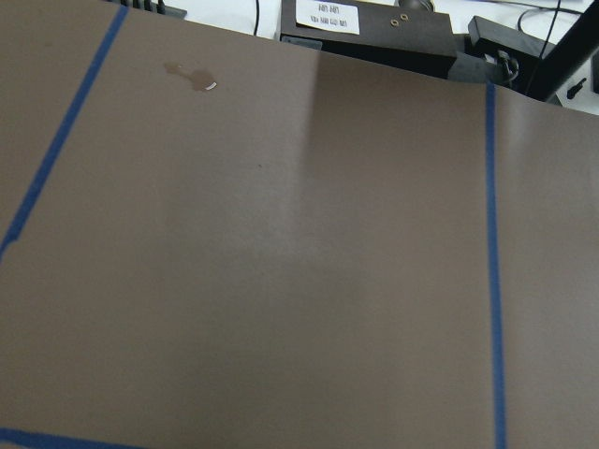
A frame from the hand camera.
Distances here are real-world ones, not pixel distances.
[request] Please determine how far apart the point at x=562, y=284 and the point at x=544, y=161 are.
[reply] 13.6 centimeters.
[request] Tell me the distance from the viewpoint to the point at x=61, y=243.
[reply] 33.7 centimeters.
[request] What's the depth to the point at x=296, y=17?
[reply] 53.0 centimeters.
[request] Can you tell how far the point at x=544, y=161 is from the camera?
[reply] 45.5 centimeters.
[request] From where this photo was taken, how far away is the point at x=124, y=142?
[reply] 38.2 centimeters.
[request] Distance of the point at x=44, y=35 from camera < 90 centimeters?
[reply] Yes.
